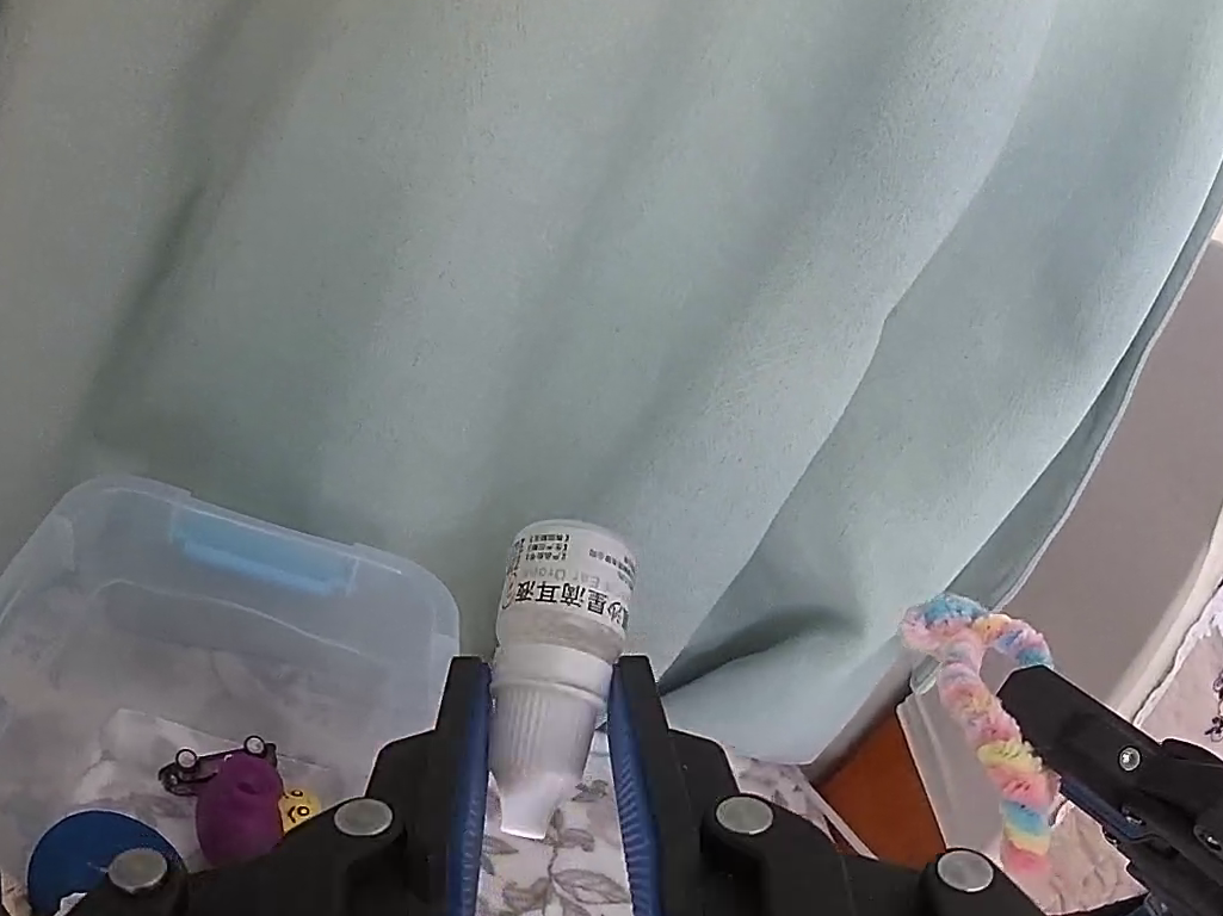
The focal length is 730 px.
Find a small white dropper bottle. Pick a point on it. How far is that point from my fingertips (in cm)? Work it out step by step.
Where the fingertips would meet: pixel (536, 678), depth ≈ 13.1 cm
Small white dropper bottle: pixel (567, 576), depth ≈ 11.9 cm
Ahead = object depth - fingertip depth = 11.9 - 13.1 = -1.2 cm
Right of the fingertips ≈ 0.5 cm
Down from the fingertips ≈ -2.0 cm
Total distance = √(ahead² + right² + down²) = √((-1.2)² + 0.5² + (-2.0)²) = 2.4 cm
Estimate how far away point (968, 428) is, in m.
0.321
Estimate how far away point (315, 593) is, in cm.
36.0
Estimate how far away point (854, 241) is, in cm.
27.2
